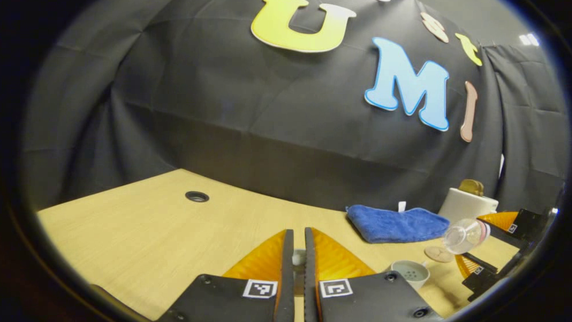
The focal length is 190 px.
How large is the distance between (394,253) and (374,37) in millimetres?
763

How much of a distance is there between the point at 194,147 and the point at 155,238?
1.266 feet

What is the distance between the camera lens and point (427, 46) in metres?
0.445

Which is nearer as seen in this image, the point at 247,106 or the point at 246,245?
the point at 246,245

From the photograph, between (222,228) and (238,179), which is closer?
(222,228)

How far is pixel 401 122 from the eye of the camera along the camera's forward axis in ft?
1.628

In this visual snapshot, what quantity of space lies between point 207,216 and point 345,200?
40.4cm

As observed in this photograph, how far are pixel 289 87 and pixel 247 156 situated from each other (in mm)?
259

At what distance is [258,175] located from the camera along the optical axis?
542mm

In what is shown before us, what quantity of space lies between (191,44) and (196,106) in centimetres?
25.9

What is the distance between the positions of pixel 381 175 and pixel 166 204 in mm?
586

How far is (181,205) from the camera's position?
32.8 centimetres

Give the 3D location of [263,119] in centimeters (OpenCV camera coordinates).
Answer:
(-6.5, -13.3, 50.9)

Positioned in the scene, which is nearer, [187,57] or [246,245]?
[246,245]

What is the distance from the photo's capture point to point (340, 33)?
0.458 m

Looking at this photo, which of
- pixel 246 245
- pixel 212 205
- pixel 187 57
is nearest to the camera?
pixel 246 245

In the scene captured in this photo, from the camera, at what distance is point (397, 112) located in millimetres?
493

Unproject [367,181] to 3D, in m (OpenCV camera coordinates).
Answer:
(0.251, 0.074, 0.529)

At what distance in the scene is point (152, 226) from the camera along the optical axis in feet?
0.723

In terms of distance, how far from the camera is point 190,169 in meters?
0.547

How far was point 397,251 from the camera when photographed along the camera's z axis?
0.316m

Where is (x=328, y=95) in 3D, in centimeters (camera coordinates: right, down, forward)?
(12.2, -21.6, 49.7)

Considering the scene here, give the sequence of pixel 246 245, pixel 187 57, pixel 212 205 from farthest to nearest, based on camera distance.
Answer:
pixel 187 57
pixel 212 205
pixel 246 245
